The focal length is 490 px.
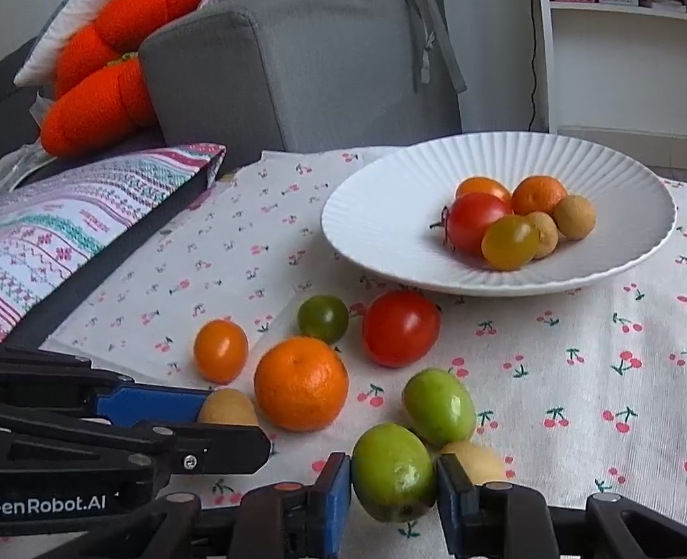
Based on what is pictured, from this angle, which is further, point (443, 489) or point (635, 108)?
point (635, 108)

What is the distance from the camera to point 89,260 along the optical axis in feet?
1.283

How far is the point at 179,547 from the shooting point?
7.0 cm

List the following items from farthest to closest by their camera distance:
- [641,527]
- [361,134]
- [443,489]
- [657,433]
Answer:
[361,134] → [657,433] → [443,489] → [641,527]

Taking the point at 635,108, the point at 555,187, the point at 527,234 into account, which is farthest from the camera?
the point at 635,108

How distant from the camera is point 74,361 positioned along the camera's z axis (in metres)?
0.181

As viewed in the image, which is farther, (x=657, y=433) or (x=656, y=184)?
(x=656, y=184)

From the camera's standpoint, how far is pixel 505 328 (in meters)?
0.238

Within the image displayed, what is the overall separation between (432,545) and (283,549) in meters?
0.106

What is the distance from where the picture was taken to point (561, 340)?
0.725 feet

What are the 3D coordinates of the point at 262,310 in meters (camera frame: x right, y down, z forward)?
(-0.050, 0.018, 0.303)

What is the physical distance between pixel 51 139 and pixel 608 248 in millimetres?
752

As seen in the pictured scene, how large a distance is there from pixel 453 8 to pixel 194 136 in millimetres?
855

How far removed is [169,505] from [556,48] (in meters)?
1.318

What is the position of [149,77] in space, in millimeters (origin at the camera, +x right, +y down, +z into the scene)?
(-237, -250, 533)

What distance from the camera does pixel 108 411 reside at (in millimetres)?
171

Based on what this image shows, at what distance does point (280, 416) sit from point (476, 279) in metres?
0.117

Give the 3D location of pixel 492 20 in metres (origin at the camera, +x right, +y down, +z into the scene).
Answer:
(0.346, -0.658, 1.069)

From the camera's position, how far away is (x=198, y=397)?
19.4cm

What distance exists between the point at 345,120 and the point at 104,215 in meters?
0.335

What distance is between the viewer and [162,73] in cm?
52.4

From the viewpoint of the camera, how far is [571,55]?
1.078m
